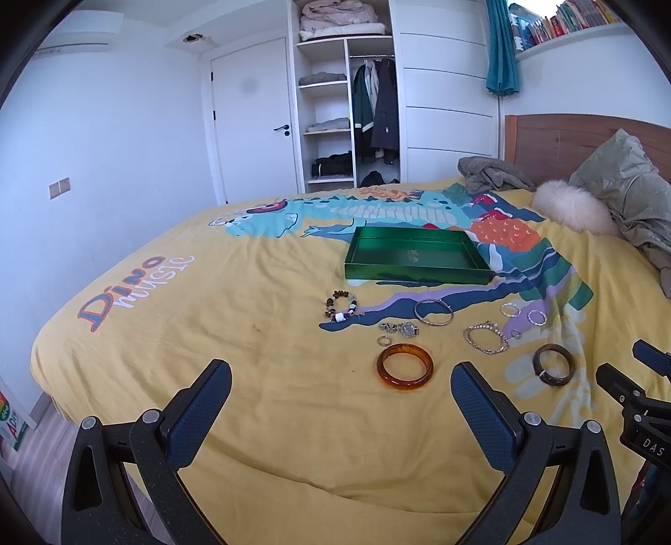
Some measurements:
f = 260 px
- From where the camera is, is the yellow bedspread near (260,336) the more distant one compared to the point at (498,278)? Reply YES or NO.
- NO
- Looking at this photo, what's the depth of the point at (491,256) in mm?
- Close to 537 mm.
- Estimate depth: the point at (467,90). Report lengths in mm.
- Its depth is about 1227 mm.
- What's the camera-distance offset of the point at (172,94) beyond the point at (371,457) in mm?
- 1230 mm, approximately.
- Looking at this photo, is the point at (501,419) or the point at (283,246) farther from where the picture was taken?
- The point at (283,246), by depth.
